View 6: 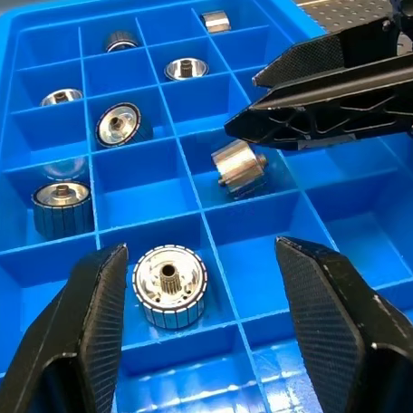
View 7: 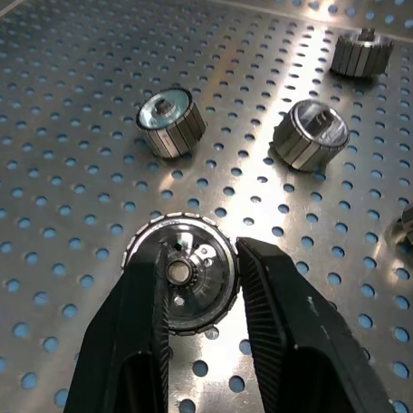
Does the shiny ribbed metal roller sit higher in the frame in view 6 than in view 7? no
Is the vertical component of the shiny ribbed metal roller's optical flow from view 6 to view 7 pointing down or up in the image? up
